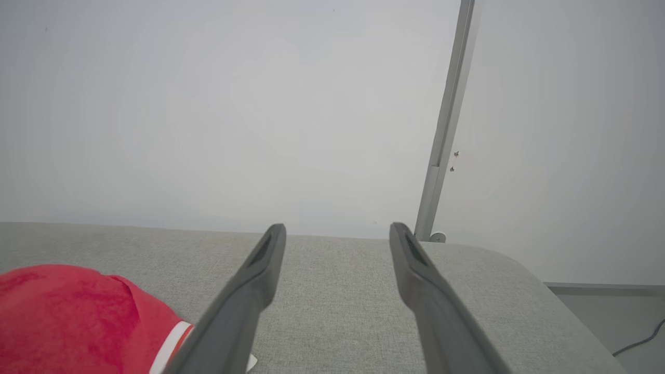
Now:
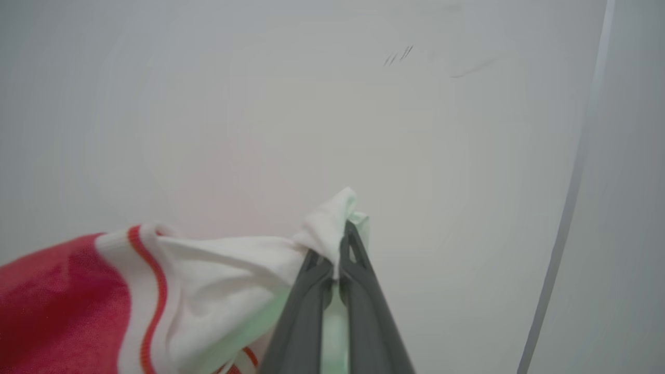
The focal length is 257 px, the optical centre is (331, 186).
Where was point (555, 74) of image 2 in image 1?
out of view
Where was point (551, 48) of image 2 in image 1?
out of view
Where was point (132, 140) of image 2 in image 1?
out of view
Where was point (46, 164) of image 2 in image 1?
out of view
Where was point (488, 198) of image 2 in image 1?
out of view
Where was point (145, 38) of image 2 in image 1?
out of view
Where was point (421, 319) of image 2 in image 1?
[377, 55]
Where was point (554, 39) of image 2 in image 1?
out of view
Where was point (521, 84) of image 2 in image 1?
out of view
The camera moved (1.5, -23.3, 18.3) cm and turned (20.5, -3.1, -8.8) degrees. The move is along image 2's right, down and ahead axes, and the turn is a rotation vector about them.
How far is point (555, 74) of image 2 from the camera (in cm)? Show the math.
In image 1: out of view, so can't triangulate
Depth by eye ≈ 30.1 cm
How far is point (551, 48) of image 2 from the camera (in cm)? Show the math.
In image 1: out of view, so can't triangulate
Depth by eye ≈ 29.8 cm
